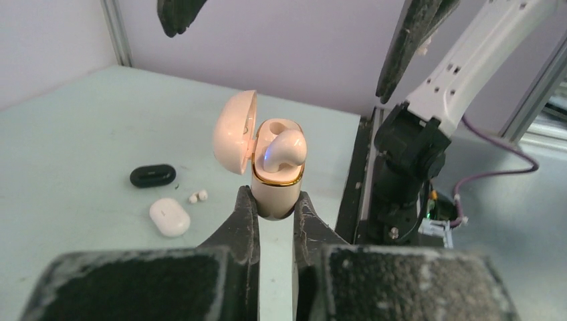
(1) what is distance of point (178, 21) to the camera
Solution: Point (178, 21) lies at roughly 113 mm from the camera.
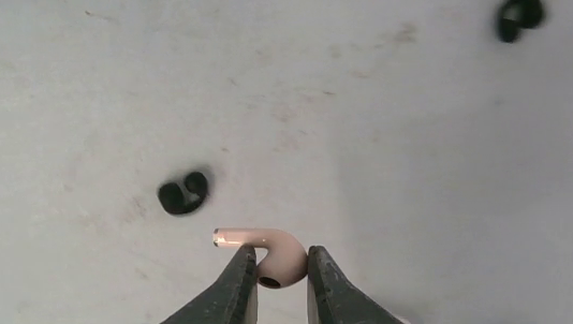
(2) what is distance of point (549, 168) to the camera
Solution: Point (549, 168) lies at roughly 292 mm from the camera.
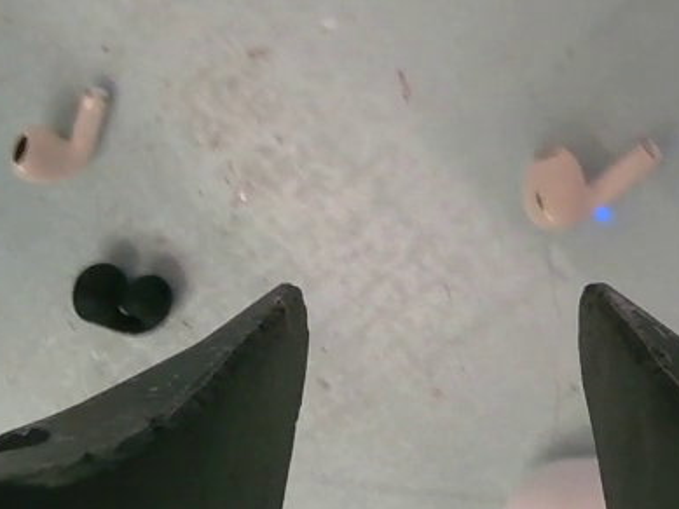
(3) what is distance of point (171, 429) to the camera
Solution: Point (171, 429) lies at roughly 84 mm from the camera.
